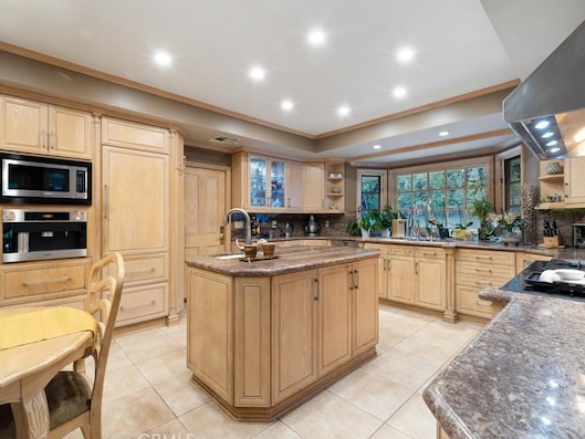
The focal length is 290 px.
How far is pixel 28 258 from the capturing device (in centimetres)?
250

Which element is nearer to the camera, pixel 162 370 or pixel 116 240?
pixel 162 370

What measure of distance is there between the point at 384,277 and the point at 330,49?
3.04 metres

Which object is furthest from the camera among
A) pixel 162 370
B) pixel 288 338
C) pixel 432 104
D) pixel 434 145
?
pixel 434 145

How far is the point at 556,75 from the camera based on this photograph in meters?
1.08

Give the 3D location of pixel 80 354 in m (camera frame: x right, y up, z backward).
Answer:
(-0.87, -0.55, -1.20)

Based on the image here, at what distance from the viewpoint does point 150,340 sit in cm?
297

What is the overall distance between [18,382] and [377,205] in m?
5.16

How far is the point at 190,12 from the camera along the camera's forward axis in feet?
6.13

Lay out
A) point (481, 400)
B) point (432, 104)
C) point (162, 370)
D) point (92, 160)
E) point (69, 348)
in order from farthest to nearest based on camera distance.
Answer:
1. point (432, 104)
2. point (92, 160)
3. point (162, 370)
4. point (69, 348)
5. point (481, 400)

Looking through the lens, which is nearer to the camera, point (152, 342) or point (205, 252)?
point (152, 342)

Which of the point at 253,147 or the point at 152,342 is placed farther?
the point at 253,147

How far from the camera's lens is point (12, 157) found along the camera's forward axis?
7.86 ft

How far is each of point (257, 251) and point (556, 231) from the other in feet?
10.7

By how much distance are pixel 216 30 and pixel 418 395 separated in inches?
117

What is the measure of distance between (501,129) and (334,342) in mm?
3205

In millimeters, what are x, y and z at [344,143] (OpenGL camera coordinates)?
(781, 1156, -4391)

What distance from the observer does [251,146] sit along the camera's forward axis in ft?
14.1

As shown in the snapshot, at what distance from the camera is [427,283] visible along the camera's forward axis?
3.77m

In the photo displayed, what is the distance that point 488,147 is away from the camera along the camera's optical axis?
4.17m

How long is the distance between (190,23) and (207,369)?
2388 mm

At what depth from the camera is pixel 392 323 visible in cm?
352

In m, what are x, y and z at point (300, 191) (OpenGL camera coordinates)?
(0.13, 0.50, -5.16)
